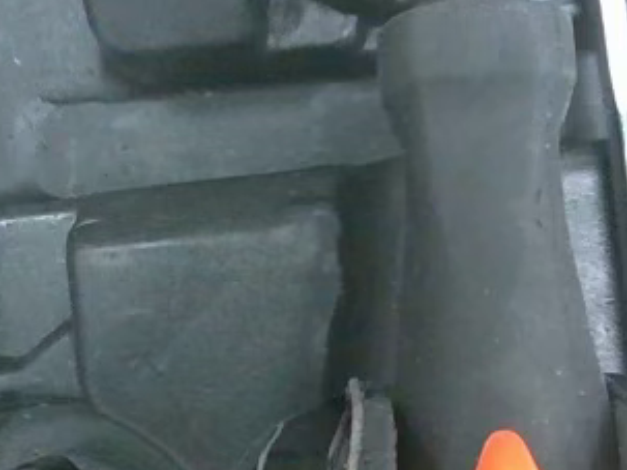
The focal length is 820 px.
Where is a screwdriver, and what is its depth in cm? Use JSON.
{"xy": [503, 413], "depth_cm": 8.0}
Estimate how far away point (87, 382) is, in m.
0.105
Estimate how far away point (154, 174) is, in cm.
11.6
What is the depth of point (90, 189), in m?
0.116
